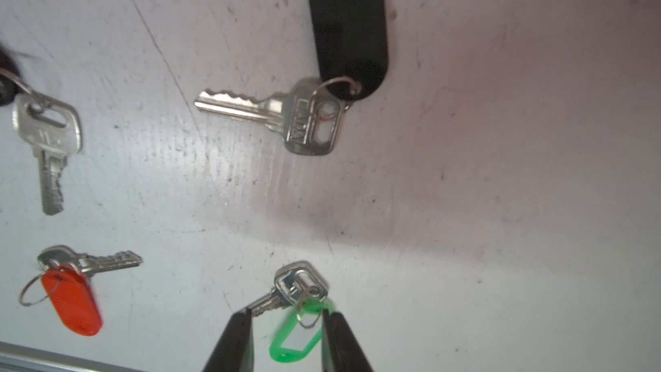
Operator: How far does the hand need to go straight ahead to be even with the red tag, in m? Leave out the unit.
Robot: 0.040
Operator: how far is the silver key at [301, 114] off the gripper line vertically in the hand cam
(Unit: m) Leave out the unit. Use signs: + is up.
Robot: 0.061
Operator: How big is the sideways gap from the hand to the red tag, and which way, in m? Leave out the unit. Use signs: + is right.
Robot: -0.120
Operator: How far ahead of the fingertips, along the gripper's axis, is the silver key at [301, 114], in m? Leave out the unit.
Robot: 0.037
